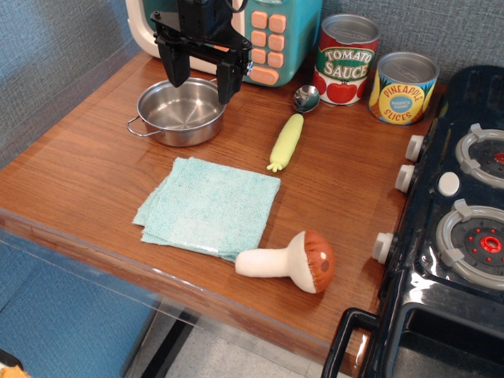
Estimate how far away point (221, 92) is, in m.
0.449
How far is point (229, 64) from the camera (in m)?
0.419
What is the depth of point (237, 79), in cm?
45.9
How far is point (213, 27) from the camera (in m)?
0.417
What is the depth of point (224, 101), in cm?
45.8
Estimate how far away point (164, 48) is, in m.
0.446
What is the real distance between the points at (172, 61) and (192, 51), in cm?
2.4
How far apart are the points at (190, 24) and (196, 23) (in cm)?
0.7
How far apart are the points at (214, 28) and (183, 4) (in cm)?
3.4
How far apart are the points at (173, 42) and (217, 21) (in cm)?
5.1
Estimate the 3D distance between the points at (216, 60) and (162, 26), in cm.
6.2
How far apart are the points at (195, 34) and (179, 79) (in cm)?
7.0
